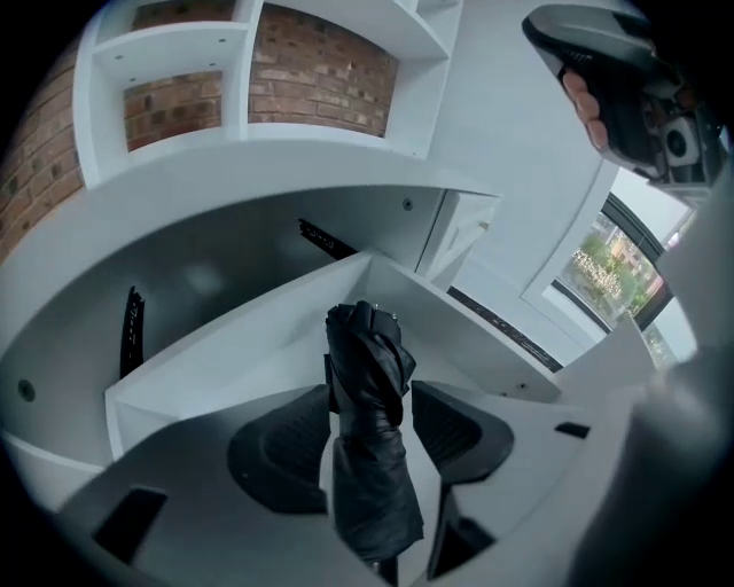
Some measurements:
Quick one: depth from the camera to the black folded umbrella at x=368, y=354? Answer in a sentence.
The black folded umbrella at x=368, y=354 appears at a camera distance of 4.0 inches.
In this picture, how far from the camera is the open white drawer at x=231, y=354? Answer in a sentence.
The picture puts the open white drawer at x=231, y=354 at a depth of 6.3 inches.
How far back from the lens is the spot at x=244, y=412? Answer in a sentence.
The depth at the spot at x=244, y=412 is 2.4 inches.
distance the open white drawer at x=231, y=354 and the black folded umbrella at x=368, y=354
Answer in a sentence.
As the crow flies, the open white drawer at x=231, y=354 to the black folded umbrella at x=368, y=354 is 6.6 inches.
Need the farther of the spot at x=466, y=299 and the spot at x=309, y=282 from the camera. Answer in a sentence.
When the spot at x=466, y=299 and the spot at x=309, y=282 are compared by camera distance, the farther is the spot at x=466, y=299.
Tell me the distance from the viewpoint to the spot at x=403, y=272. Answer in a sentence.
The depth at the spot at x=403, y=272 is 9.7 inches.
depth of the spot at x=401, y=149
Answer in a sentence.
The picture puts the spot at x=401, y=149 at a depth of 24.7 inches.
